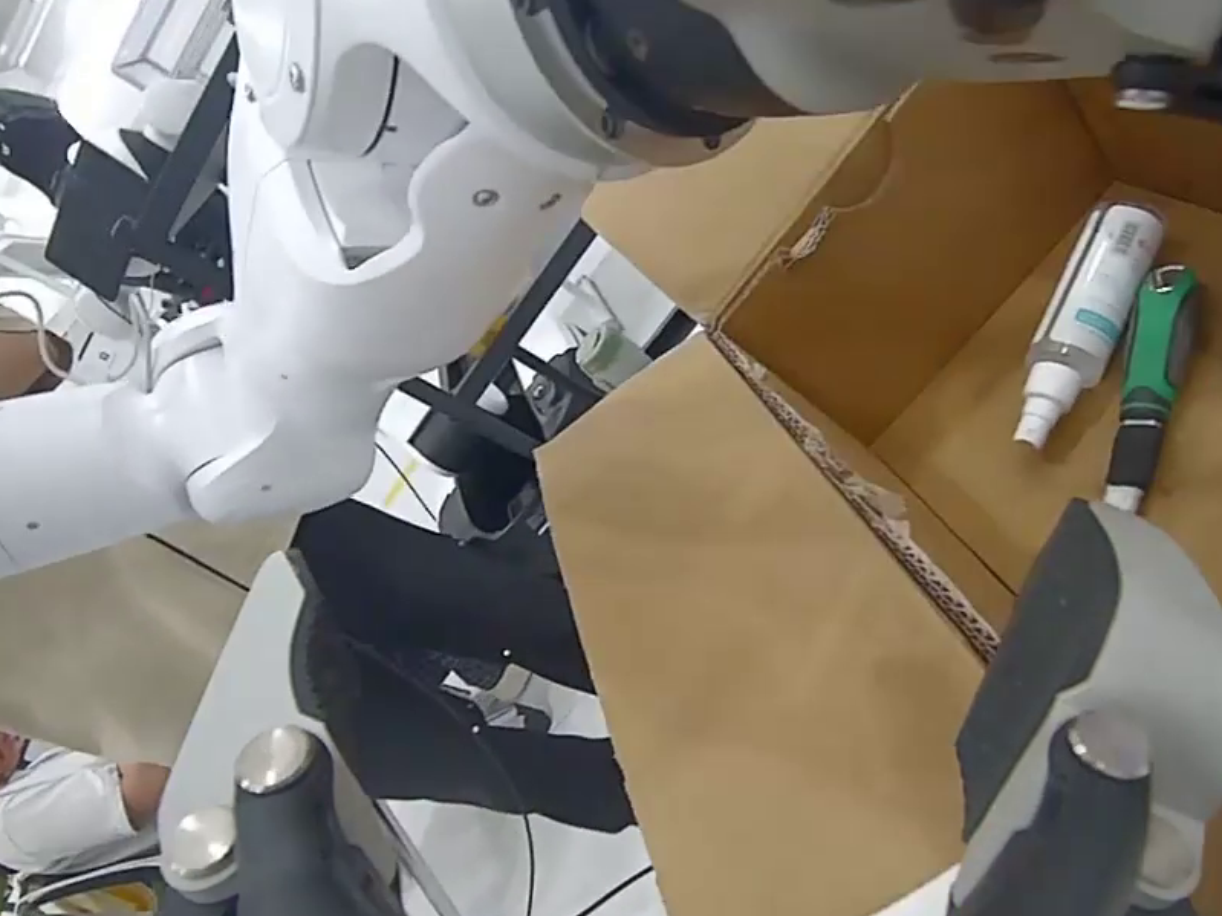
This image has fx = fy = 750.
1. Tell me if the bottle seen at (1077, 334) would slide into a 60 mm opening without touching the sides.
yep
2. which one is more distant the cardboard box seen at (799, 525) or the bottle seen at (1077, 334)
the bottle
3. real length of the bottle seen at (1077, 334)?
around 138 mm
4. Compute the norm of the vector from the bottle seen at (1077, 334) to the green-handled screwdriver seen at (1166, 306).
around 43 mm
